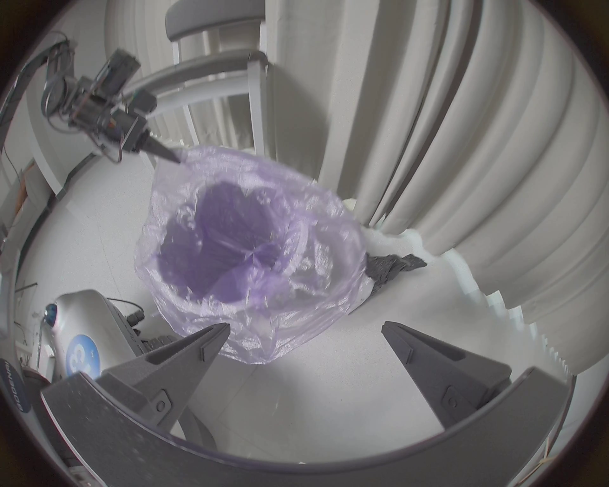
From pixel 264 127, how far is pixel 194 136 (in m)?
0.517

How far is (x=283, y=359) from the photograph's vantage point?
315mm

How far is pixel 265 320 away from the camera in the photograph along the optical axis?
14.5 cm

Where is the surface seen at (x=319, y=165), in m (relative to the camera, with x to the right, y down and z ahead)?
(0.052, -0.279, 0.545)

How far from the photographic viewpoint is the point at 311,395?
272mm

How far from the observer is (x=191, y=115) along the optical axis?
0.512 m

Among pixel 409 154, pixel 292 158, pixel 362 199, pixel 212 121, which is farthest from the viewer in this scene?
pixel 212 121

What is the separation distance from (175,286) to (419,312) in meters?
0.543

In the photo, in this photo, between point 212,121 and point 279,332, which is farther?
point 212,121

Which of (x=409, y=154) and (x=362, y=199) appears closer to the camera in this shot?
(x=409, y=154)

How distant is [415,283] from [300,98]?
631mm

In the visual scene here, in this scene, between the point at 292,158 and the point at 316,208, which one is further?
the point at 292,158

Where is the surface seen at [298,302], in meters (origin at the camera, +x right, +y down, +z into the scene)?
(-0.005, 0.052, 0.143)

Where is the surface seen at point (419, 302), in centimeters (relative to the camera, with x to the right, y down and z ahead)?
(33.1, 16.7, 40.0)

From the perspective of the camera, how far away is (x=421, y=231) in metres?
0.495

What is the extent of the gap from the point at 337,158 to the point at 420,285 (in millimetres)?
452

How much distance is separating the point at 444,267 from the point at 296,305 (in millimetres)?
598

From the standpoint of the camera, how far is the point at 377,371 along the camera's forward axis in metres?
0.304

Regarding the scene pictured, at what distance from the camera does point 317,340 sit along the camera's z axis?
34.5 cm

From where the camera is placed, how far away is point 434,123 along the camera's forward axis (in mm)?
227

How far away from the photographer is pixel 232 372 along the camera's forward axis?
0.283 metres

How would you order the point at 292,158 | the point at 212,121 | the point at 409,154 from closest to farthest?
the point at 409,154, the point at 292,158, the point at 212,121

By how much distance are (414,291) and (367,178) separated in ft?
1.142
